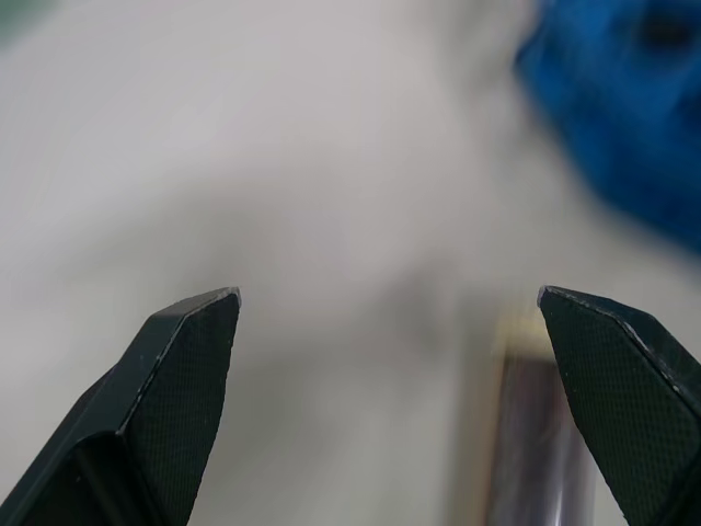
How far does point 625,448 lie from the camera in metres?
0.070

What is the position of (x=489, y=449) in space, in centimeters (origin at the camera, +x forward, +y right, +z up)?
(13.3, 4.3, -5.8)

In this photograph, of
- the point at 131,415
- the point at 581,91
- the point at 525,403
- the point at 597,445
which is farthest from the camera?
the point at 581,91

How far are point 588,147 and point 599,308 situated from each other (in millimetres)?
99

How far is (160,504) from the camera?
62 mm

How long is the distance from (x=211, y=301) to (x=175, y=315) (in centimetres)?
1.1

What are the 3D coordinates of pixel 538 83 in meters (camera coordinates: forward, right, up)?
(0.168, 0.074, 0.071)

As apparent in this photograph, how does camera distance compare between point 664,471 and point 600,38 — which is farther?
point 600,38

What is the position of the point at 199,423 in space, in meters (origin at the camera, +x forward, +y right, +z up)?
(0.075, -0.026, -0.028)

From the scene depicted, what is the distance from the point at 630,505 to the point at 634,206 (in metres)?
0.111

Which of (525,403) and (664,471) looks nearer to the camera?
(664,471)

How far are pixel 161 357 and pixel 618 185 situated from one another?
152 millimetres

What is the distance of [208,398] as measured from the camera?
0.260 feet

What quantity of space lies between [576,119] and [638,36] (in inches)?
1.18

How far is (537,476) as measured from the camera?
0.119 meters

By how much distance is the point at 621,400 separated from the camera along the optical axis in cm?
7.1

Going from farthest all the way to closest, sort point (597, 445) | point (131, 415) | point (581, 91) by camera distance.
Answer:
point (581, 91)
point (597, 445)
point (131, 415)

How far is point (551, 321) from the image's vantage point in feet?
0.314

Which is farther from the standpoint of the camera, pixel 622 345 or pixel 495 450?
pixel 495 450

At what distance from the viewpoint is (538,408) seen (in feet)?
0.404

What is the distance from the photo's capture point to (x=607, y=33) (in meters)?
0.147

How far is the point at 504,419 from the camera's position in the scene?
127 mm

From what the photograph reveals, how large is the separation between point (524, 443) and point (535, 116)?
0.412ft
